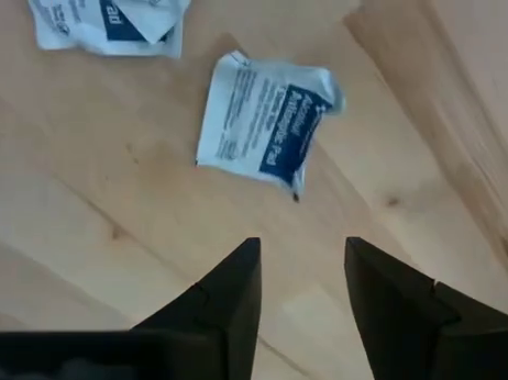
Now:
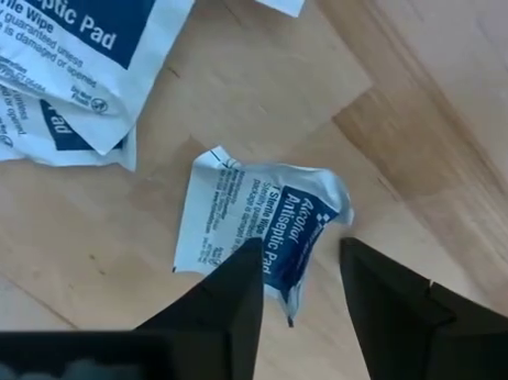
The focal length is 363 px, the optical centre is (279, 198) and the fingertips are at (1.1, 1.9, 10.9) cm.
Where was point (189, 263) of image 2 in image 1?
[208, 157]
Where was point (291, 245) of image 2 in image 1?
[294, 138]
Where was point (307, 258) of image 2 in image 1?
[308, 146]
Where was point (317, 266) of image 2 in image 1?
[317, 148]
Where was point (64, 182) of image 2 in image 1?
[109, 71]
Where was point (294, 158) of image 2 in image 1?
[309, 52]
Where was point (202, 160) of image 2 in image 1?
[224, 62]
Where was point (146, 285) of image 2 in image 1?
[173, 176]
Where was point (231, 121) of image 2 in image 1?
[262, 20]
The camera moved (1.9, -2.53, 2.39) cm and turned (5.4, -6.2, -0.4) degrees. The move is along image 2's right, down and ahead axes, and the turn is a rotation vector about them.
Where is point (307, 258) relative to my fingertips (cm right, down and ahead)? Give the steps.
Same point in image 1: (308, 146)
Lens distortion: small
Without the rotation = (308, 146) rotated by (-5.4, 6.2, 0.4) degrees = (348, 180)
Disparity in y = 180 - 258 = -78 px
Pixels from centre = 180 - 198 = -18 px
Depth = (focal length × move down - pixels from centre × move ahead) / disparity = (363 × (-2.53) - (-18) × 2.39) / (-78) = (-918.39 - (-43.02)) / (-78) = -875.37 / (-78) = 11.2 cm
Right of the camera = (x - centre x) × depth / focal length = (307 - 279) × 11.2 / 363 = 0.9 cm
Down from the camera = (y - centre y) × depth / focal length = (258 - 198) × 11.2 / 363 = 1.9 cm
Offset = (right, down, depth) - fingertips = (0.9, 1.9, 11.2) - (1.1, 1.9, 10.9) = (-0.2, 0.0, 0.3) cm
Is that point where the fingertips would close? yes
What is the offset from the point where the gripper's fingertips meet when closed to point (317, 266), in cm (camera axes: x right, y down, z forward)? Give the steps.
Same point in image 1: (317, 148)
Lens distortion: small
Without the rotation = (317, 148) rotated by (-5.4, 6.2, 0.4) degrees = (357, 182)
Disparity in y = 182 - 266 = -84 px
Pixels from centre = 182 - 198 = -16 px
Depth = (focal length × move down - pixels from centre × move ahead) / disparity = (363 × (-2.53) - (-16) × 2.39) / (-84) = (-918.39 - (-38.24)) / (-84) = -880.15 / (-84) = 10.5 cm
Right of the camera = (x - centre x) × depth / focal length = (317 - 279) × 10.5 / 363 = 1.1 cm
Down from the camera = (y - centre y) × depth / focal length = (266 - 198) × 10.5 / 363 = 2.0 cm
Offset = (right, down, depth) - fingertips = (1.1, 2.0, 10.5) - (1.1, 1.9, 10.9) = (0.0, 0.1, -0.4) cm
Is that point where the fingertips would close? yes
